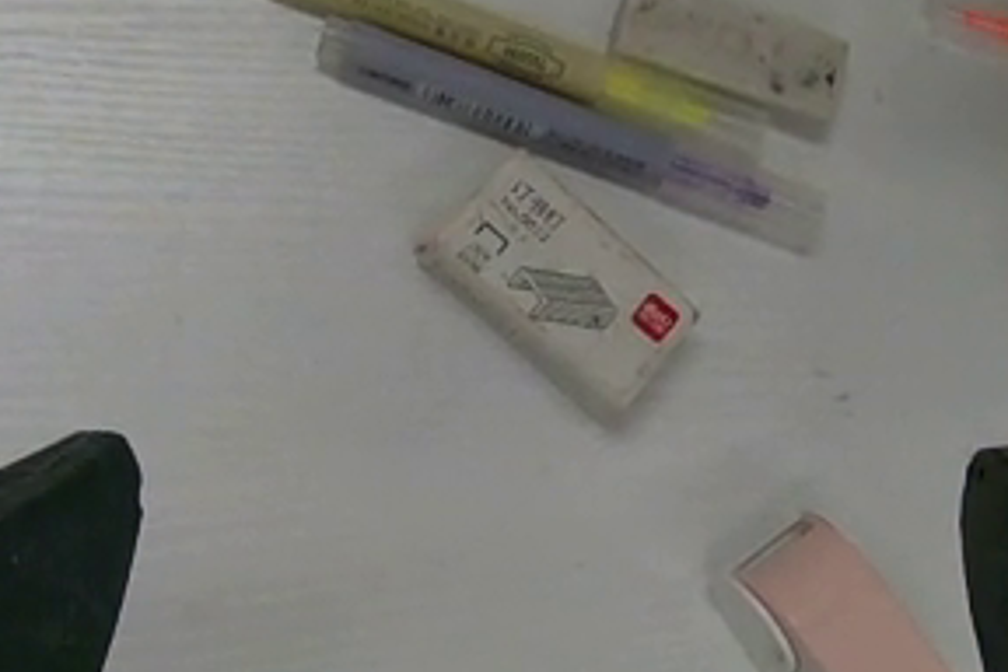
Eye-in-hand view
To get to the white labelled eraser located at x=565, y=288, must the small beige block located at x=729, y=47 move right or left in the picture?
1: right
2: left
2
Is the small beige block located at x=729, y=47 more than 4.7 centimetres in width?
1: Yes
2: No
2
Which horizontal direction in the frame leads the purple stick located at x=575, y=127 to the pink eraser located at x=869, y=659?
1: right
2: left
1
